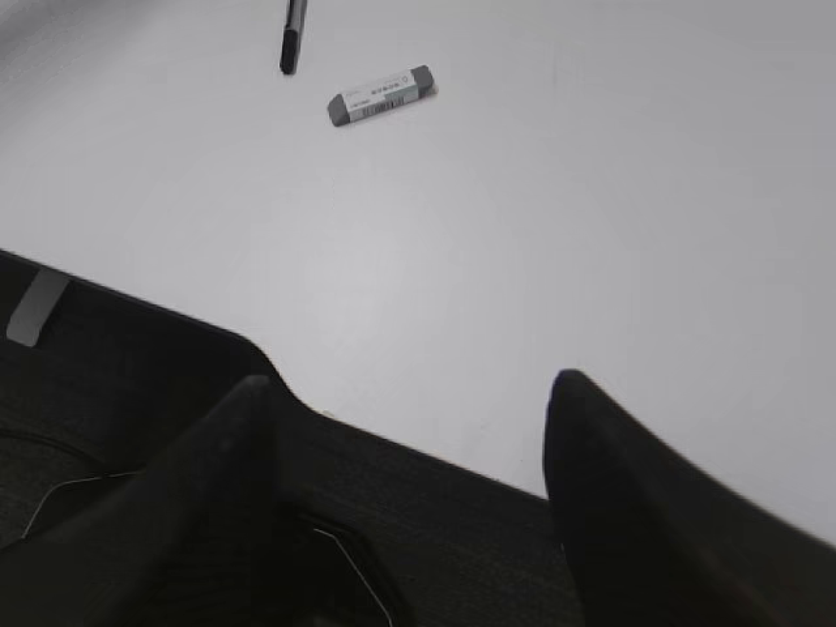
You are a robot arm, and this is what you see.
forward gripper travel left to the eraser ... 29.0 cm
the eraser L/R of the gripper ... Left
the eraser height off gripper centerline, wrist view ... Up 2.1 cm
